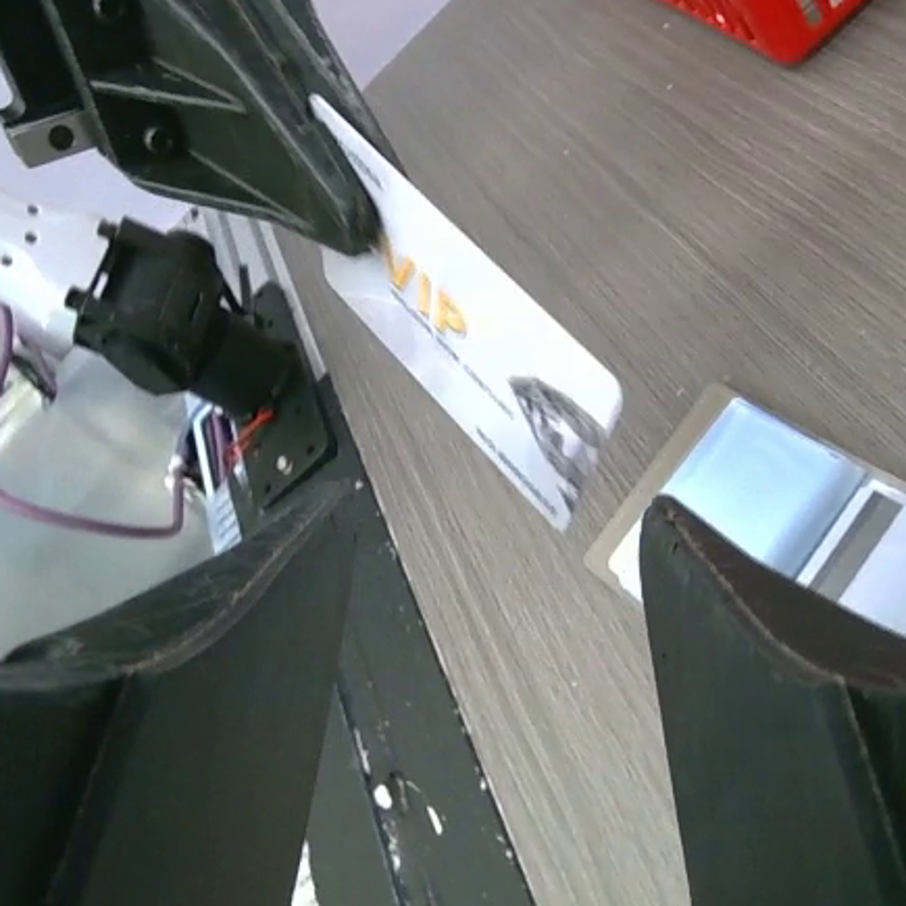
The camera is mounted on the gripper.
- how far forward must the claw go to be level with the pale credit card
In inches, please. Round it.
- 1 inch.
